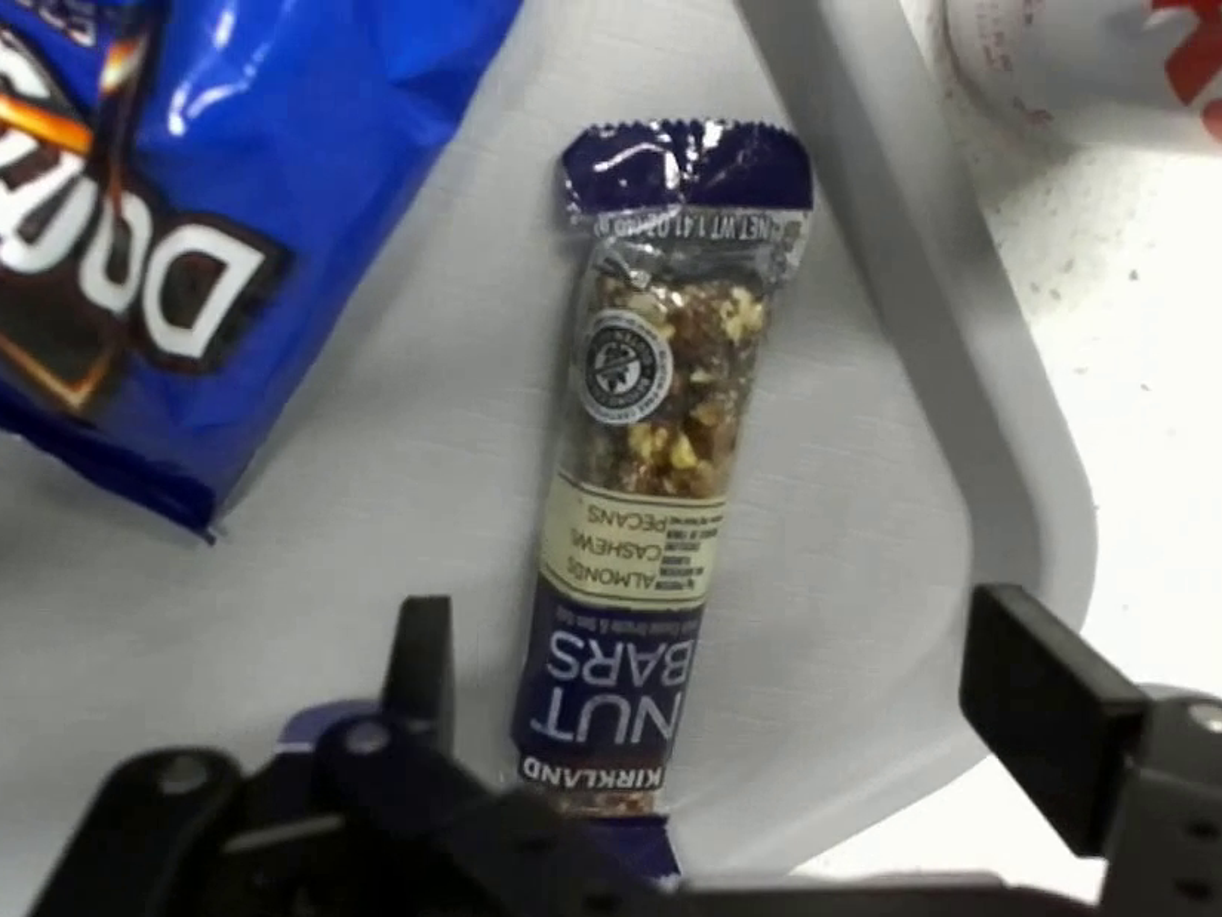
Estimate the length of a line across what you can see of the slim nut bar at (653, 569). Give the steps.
True size ~ 14.2 cm
Endpoints: (632, 816), (692, 121)
Apparent size = sqrt((692 - 632)**2 + (816 - 121)**2) = 698 px
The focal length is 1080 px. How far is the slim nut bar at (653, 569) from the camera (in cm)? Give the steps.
Distance = focal length * true size / apparent size = 1080 * 14.2 / 698 = 22.0 cm
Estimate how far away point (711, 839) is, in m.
0.256
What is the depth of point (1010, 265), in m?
0.218
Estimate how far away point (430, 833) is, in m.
0.094
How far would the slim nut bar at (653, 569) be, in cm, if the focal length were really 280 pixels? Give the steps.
Distance = focal length * true size / apparent size = 280 * 14.2 / 698 = 5.7 cm
